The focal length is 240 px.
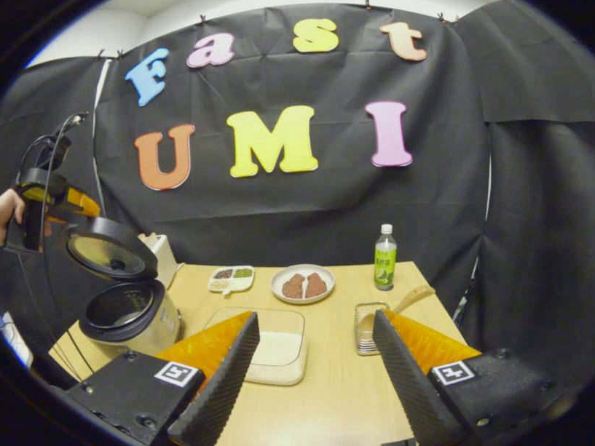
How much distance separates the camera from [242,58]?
2.468 ft

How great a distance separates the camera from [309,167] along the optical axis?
0.90 meters

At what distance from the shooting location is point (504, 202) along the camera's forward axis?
68.2 cm

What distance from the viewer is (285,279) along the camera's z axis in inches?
29.70

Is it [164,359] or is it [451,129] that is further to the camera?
[451,129]

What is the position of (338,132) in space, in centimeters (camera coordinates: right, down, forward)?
(15.6, -40.4, 85.0)

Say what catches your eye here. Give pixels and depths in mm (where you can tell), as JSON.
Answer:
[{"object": "clear chopstick holder", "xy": [367, 325]}, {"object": "rice cooker", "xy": [130, 318]}, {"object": "wooden spoon", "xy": [411, 298], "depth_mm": 380}, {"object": "small divided tray", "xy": [231, 279], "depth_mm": 768}, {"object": "green bottle", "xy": [384, 257], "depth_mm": 616}]

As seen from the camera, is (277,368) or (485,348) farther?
(485,348)

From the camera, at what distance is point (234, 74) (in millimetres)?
777

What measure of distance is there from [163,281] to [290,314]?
455mm

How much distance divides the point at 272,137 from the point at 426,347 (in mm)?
930

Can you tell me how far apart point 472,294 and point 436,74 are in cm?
124.5

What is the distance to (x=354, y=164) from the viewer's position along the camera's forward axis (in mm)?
870

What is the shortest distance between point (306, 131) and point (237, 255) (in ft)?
2.19

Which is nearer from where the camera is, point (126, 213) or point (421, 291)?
point (421, 291)

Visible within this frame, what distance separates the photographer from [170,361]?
74mm

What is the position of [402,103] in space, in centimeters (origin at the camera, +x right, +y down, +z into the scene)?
(42.3, -56.3, 77.5)

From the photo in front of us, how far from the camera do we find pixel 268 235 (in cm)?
97.9
